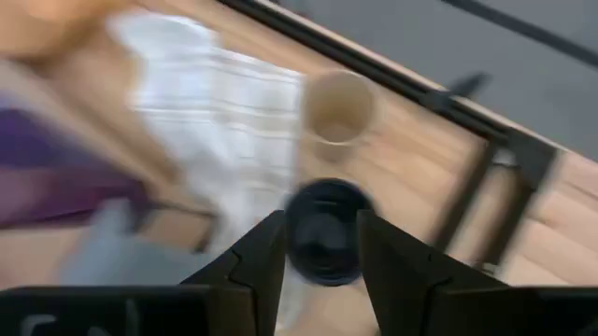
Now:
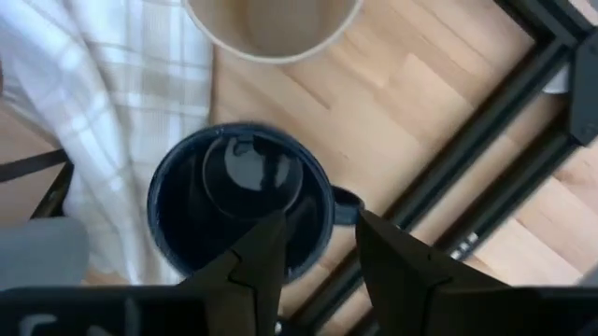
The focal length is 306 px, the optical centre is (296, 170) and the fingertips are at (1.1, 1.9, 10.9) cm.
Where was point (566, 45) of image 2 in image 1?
[503, 139]
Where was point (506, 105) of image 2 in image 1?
[479, 173]
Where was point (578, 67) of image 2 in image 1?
[515, 150]
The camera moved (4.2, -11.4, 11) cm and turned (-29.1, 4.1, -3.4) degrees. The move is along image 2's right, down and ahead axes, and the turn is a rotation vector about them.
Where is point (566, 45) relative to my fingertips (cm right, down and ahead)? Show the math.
In image 1: (503, 139)
Lens distortion: small
Without the rotation = (503, 139) rotated by (29.1, -4.1, 3.4) degrees = (515, -21)
Shift in y = -21 - 45 = -66 px
Pixels from centre = -21 - 170 = -191 px
Depth = (focal length * move down - pixels from centre * move ahead) / shift = (306 * (-11.4) - (-191) * 11) / (-66) = (-3488.4 - (-2101)) / (-66) = -1387.4 / (-66) = 21.0 cm
Right of the camera: about 18.8 cm
Down from the camera: about -8.8 cm
From the fingertips = (right, down, depth) - fingertips = (18.8, -8.8, 21.0) - (1.1, 1.9, 10.9) = (17.7, -10.7, 10.1) cm
Between the fingers? no
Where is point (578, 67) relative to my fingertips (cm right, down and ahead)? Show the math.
In image 1: (515, 150)
Lens distortion: small
Without the rotation = (515, 150) rotated by (29.1, -4.1, 3.4) degrees = (522, -6)
Shift in y = -6 - 67 = -73 px
Pixels from centre = -6 - 170 = -176 px
Depth = (focal length * move down - pixels from centre * move ahead) / shift = (306 * (-11.4) - (-176) * 11) / (-73) = (-3488.4 - (-1936)) / (-73) = -1552.4 / (-73) = 21.3 cm
Right of the camera: about 19.9 cm
Down from the camera: about -7.2 cm
From the fingertips = (right, down, depth) - fingertips = (19.9, -7.2, 21.3) - (1.1, 1.9, 10.9) = (18.8, -9.1, 10.4) cm
Between the fingers? no
